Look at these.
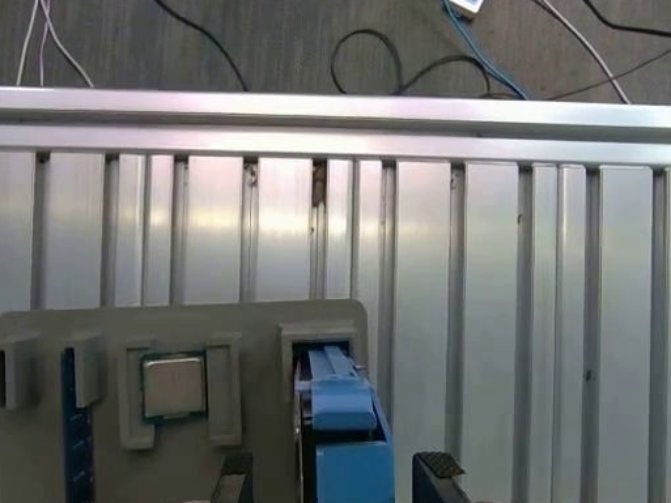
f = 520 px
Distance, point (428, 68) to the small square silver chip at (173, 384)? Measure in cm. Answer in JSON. {"value_cm": 107.9}
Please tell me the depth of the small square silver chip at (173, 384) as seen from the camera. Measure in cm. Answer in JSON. {"value_cm": 27.0}
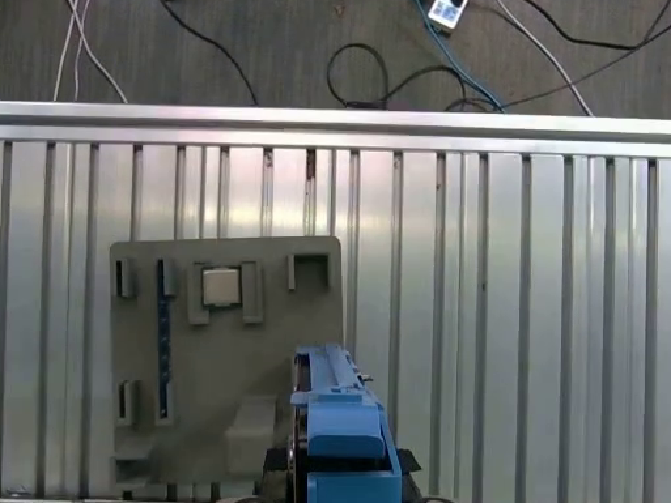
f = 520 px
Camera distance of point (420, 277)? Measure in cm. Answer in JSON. {"value_cm": 48.4}
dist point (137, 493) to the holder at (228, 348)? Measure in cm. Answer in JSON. {"value_cm": 15.5}
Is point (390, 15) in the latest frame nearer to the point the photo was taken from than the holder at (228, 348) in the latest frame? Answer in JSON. {"value": false}
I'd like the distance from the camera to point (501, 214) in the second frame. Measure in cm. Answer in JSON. {"value_cm": 49.4}
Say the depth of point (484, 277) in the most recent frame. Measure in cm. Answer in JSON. {"value_cm": 49.1}
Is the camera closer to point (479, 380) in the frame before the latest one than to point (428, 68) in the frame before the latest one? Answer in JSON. {"value": true}
